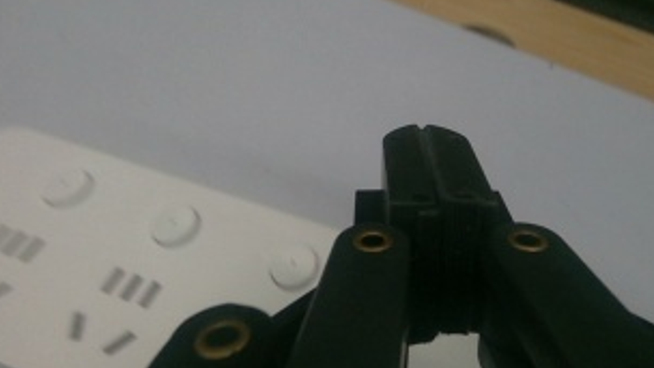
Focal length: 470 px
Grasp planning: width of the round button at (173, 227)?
~0.5 inches
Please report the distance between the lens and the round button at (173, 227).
~5.3 inches
